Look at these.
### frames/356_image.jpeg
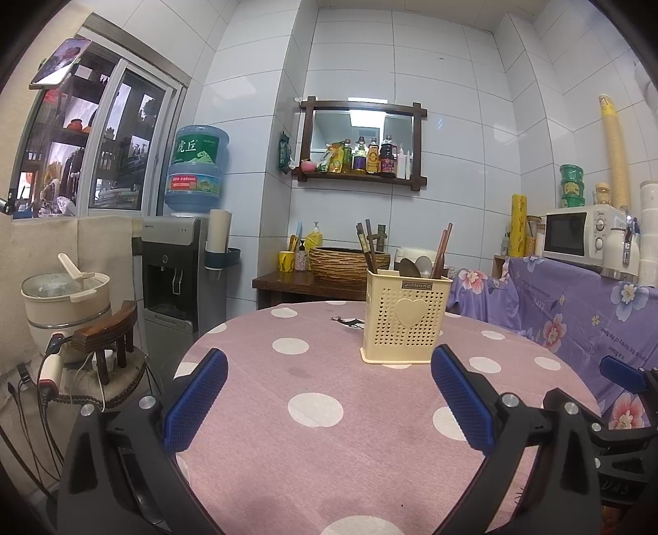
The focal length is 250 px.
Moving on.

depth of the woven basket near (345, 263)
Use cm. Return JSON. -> {"value_cm": 103.6}
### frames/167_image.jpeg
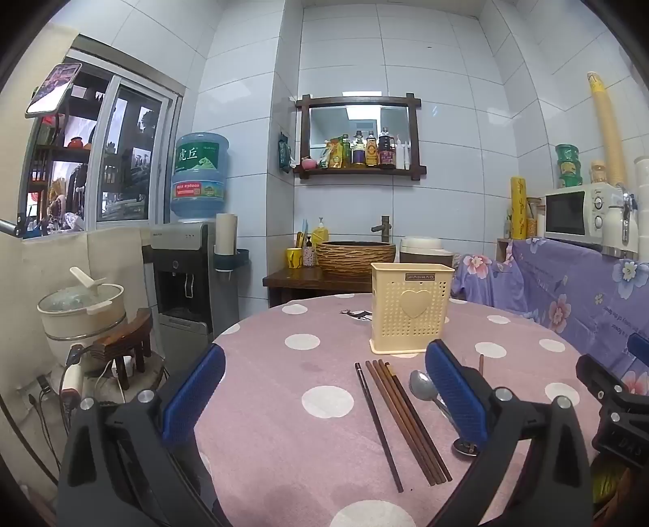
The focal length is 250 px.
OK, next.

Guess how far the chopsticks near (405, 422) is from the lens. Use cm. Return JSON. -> {"value_cm": 24.5}
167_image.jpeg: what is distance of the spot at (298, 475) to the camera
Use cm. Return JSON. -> {"value_cm": 17.5}
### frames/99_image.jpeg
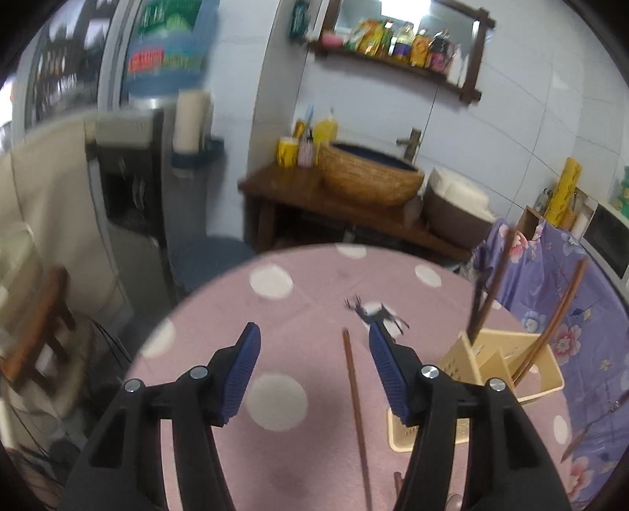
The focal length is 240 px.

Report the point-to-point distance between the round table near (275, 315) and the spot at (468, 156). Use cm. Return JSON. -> {"value_cm": 111.0}
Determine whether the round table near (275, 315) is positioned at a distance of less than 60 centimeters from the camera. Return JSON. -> {"value": true}
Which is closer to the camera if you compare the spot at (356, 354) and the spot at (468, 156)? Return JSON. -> {"value": "spot at (356, 354)"}
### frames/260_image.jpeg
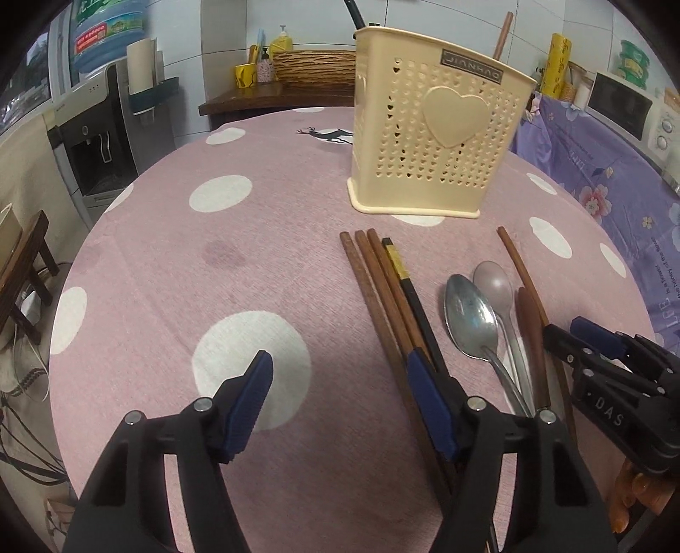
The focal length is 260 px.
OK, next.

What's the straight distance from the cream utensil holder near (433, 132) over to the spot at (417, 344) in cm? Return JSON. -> {"value_cm": 15.1}
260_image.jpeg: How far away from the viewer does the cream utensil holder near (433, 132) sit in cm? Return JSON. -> {"value_cm": 16.1}
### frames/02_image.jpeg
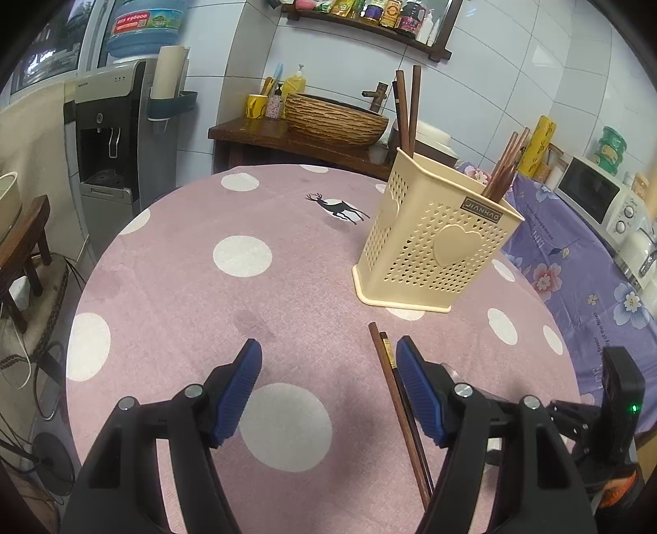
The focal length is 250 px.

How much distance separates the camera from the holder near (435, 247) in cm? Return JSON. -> {"value_cm": 22.1}
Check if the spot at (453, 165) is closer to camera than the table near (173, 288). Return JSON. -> {"value": false}
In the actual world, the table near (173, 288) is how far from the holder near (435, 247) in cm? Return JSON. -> {"value_cm": 25.7}
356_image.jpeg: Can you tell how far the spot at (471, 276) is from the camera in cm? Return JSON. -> {"value_cm": 95.1}
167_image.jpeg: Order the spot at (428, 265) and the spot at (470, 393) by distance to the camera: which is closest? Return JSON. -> {"value": "spot at (470, 393)"}
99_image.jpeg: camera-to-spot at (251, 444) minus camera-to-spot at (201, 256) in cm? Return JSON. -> {"value_cm": -59.9}
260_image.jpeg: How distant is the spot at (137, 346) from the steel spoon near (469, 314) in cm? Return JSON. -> {"value_cm": 21.0}
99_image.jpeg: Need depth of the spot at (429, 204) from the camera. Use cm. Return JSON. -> {"value_cm": 67.5}
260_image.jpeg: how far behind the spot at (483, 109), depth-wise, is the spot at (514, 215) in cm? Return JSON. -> {"value_cm": 10.9}
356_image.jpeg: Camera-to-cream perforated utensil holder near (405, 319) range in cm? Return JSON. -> {"value_cm": 39.9}
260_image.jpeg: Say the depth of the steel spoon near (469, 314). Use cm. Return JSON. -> {"value_cm": 14.0}
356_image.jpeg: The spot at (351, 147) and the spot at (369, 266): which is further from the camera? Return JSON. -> {"value": "spot at (351, 147)"}
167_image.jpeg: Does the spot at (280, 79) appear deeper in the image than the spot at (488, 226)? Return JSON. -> {"value": false}
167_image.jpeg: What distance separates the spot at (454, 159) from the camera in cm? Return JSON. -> {"value_cm": 126.0}
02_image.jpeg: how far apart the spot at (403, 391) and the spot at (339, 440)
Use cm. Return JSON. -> {"value_cm": 7.4}
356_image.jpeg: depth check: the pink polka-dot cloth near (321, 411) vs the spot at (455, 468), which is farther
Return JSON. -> {"value": "pink polka-dot cloth near (321, 411)"}
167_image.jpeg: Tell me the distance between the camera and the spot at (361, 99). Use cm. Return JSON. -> {"value_cm": 124.8}
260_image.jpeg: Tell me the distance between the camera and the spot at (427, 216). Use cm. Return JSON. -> {"value_cm": 22.6}
